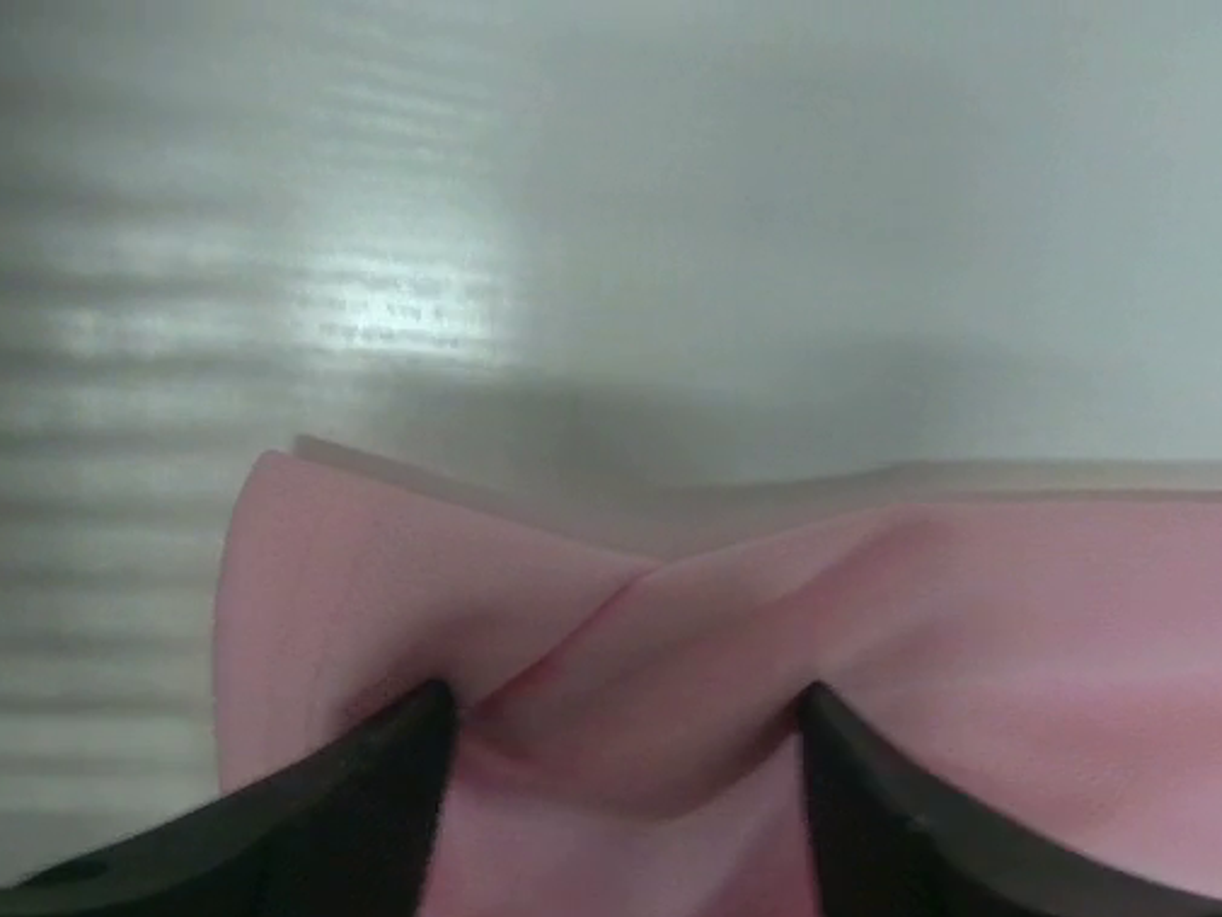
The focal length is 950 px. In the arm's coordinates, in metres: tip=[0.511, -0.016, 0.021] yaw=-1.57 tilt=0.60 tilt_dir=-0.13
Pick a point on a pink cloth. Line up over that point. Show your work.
Pink cloth: pixel (1186, 688)
Where the gripper would land: (615, 656)
Gap right in the picture ≈ 0.107 m
Gap up in the picture ≈ -0.009 m
Picture right, in the arm's axes = (cos(yaw), sin(yaw)) = (cos(-1.57), sin(-1.57)) = (0.001, -1.000)
Picture up, in the arm's axes = (-sin(yaw), cos(yaw)) = (1.000, 0.001)
Move = gap right × picture right + gap up × picture up = 0.107 × (0.001, -1.000) + (-0.009) × (1.000, 0.001) = (-0.009, -0.107) m
New position = tip + move = (0.511, -0.016) + (-0.009, -0.107) = (0.502, -0.123) m
Distance to move = √((-0.009)² + (-0.107)²) = 0.107 m
Lined up before moving (within 0.02 m)? 0.107 ≥ 0.02, so no
